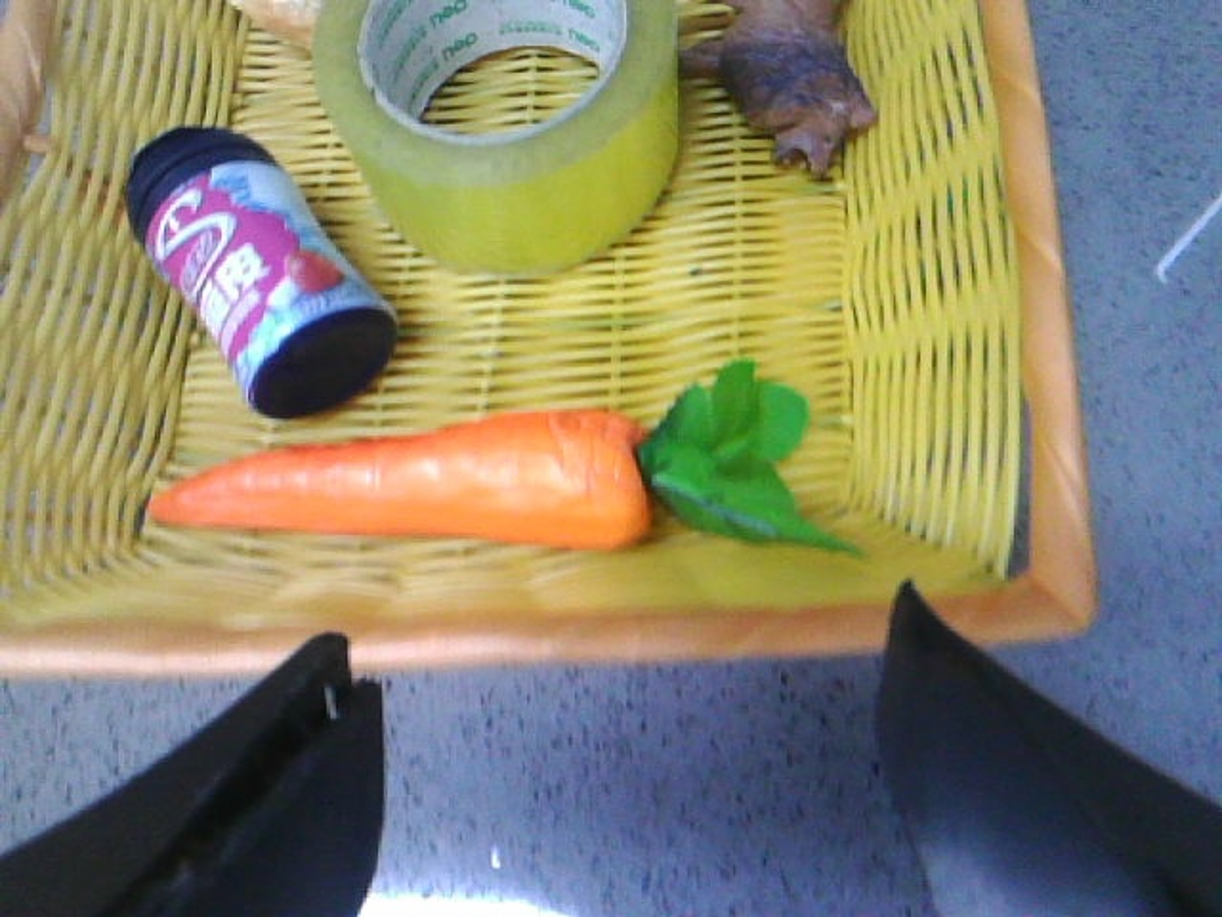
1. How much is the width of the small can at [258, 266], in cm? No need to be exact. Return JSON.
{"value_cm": 4}
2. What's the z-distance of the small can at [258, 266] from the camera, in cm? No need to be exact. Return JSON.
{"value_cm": 26}
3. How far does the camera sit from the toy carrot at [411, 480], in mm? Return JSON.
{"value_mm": 253}
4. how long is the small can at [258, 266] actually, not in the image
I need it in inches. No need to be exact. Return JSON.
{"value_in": 4}
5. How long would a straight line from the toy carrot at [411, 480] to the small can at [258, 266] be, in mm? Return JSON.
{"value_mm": 74}
